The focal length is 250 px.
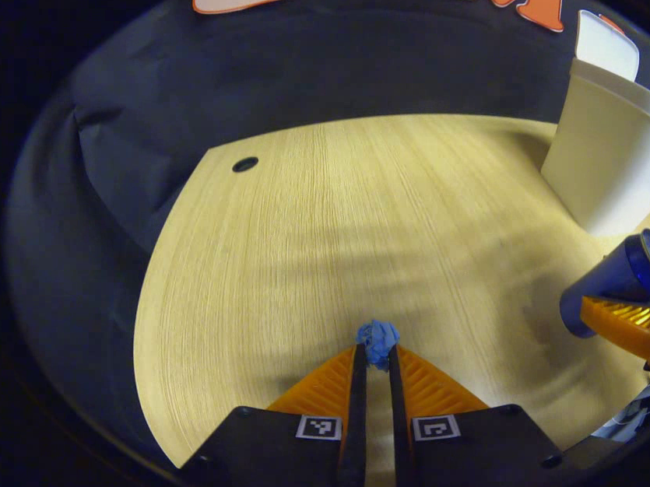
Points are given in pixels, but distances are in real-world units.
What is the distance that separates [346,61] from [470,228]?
1.302ft

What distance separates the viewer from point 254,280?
235 mm

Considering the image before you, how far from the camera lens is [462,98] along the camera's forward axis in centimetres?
38.6

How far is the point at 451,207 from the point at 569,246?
0.512ft

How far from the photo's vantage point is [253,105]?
393mm

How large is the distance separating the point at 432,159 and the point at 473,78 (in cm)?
30.8

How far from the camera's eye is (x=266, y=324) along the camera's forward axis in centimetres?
20.4

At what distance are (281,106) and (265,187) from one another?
0.219 metres

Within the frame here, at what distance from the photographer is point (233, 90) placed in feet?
1.191

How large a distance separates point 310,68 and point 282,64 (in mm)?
53

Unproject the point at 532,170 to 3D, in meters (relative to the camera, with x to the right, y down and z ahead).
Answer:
(0.309, -0.131, 0.266)

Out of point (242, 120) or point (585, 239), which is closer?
point (585, 239)

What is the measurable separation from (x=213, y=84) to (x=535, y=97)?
732 millimetres

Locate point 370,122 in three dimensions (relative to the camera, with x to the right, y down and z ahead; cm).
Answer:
(7.6, -25.9, 41.2)

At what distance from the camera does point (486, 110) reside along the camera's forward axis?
39.9 centimetres

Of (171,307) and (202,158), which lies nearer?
(171,307)

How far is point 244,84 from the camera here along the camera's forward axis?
357 millimetres

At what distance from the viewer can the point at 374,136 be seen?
1.221 feet

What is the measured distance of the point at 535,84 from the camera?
315 mm

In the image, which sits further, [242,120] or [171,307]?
[242,120]

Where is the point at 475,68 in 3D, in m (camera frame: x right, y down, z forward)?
(0.287, -0.427, 0.326)
